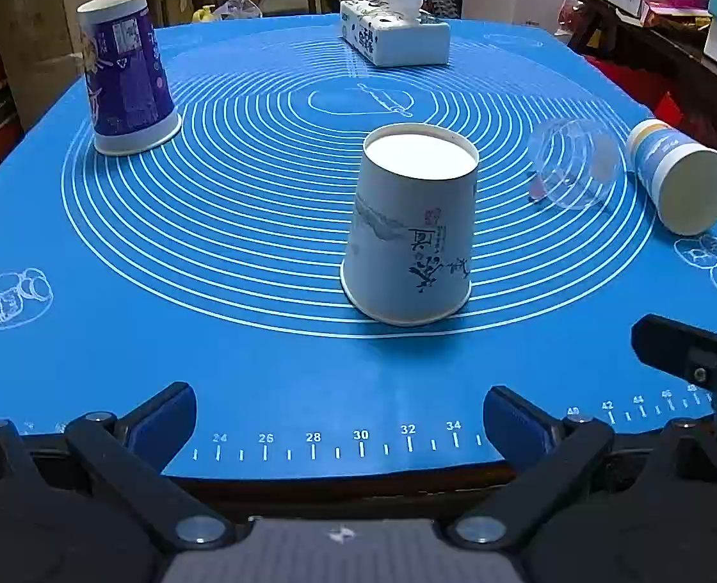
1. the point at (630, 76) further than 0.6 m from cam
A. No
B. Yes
B. Yes
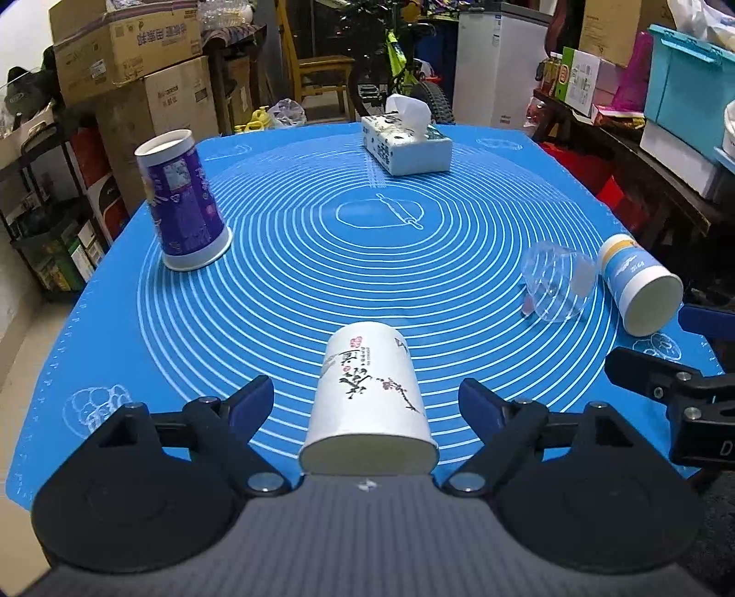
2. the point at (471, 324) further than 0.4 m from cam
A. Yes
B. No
B. No
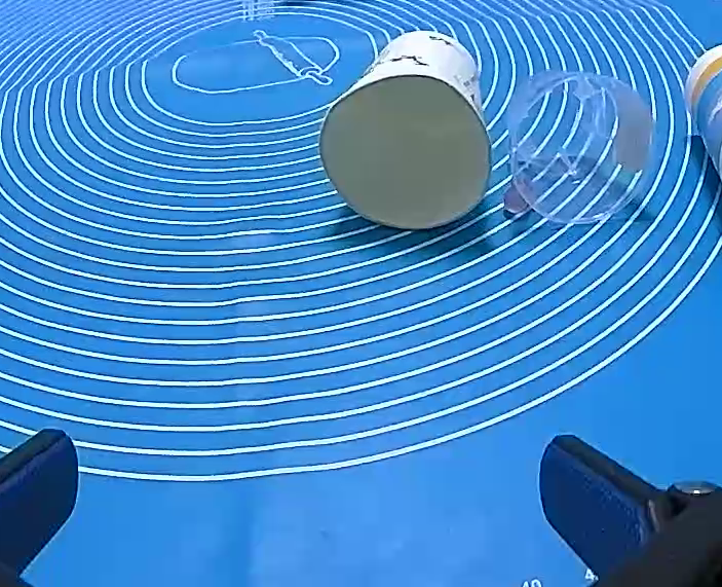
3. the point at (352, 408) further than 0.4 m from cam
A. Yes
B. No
B. No
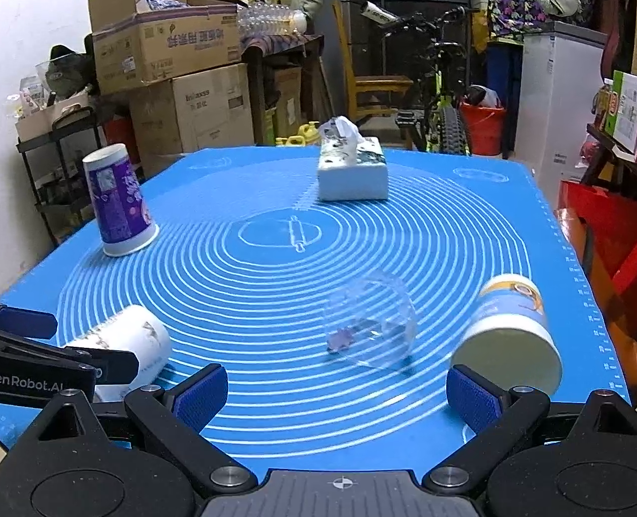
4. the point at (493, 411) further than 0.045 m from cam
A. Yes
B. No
A. Yes
